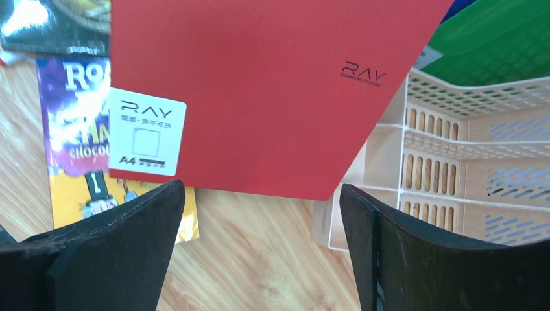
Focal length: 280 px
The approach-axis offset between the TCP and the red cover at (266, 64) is 105 mm.
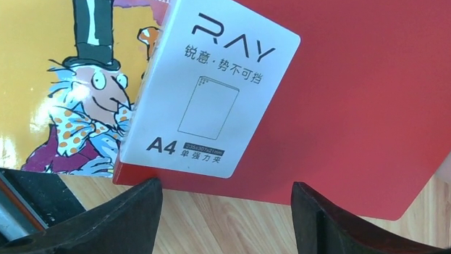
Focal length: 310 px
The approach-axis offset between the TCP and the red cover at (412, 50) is 62 mm.
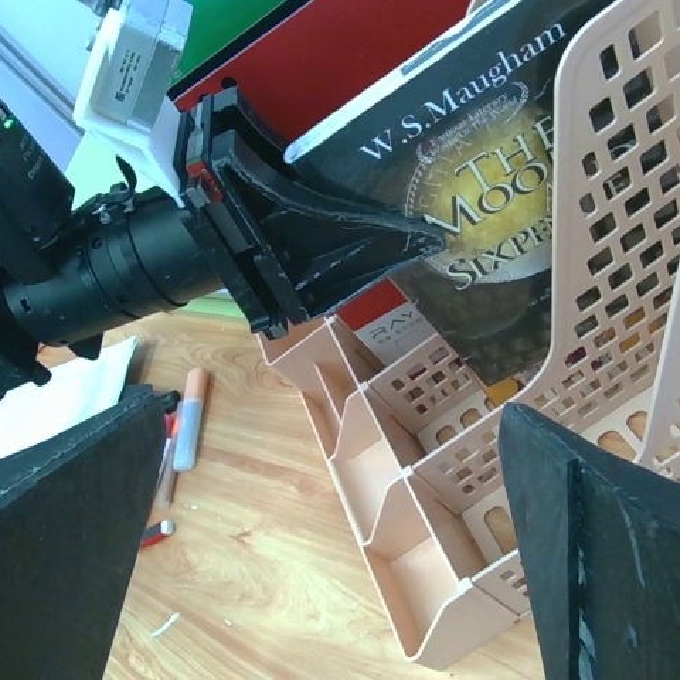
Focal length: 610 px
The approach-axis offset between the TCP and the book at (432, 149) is 157 mm.
